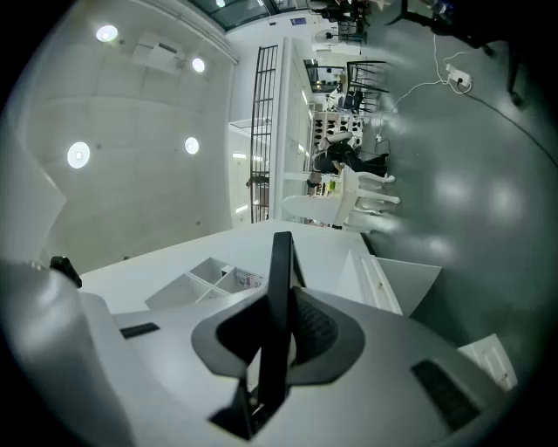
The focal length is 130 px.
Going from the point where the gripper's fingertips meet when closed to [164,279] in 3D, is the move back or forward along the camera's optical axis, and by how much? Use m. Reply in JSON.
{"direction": "forward", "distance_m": 0.925}

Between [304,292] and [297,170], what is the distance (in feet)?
17.237

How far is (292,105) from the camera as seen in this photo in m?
3.621

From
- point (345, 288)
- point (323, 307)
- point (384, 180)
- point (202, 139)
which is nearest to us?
point (323, 307)

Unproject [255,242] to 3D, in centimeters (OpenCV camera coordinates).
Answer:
(-40.5, 27.6, 199.4)

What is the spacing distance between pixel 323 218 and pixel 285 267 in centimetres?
217.7

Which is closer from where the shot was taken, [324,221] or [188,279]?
[188,279]

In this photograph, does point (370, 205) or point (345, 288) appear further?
point (370, 205)

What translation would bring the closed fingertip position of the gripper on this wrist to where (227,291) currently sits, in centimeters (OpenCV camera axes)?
(-45.3, 50.5, 87.9)

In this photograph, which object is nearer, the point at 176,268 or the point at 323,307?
the point at 323,307

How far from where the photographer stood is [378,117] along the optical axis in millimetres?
1933

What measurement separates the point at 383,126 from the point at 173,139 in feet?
18.530

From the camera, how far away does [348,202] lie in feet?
5.442

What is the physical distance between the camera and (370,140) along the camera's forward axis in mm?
2522

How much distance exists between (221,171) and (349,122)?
514.6 centimetres

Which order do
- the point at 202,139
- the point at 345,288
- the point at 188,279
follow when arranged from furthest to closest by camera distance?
1. the point at 202,139
2. the point at 188,279
3. the point at 345,288

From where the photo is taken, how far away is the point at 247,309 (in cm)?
7.3

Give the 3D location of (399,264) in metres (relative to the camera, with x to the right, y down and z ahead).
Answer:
(0.748, 0.258, 0.654)

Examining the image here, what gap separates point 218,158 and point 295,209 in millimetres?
4499

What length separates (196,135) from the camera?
369.4cm

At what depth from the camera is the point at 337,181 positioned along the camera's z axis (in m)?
1.557

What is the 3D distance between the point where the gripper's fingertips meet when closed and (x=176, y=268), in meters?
1.701

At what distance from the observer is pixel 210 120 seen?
3898 millimetres

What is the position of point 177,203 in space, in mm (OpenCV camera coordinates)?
(-3600, -706, 3806)

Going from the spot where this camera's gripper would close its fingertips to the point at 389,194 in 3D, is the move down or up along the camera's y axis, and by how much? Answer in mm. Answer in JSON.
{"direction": "up", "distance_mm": 495}

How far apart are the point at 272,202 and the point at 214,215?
266.9cm

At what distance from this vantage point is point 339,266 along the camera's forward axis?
1.425m
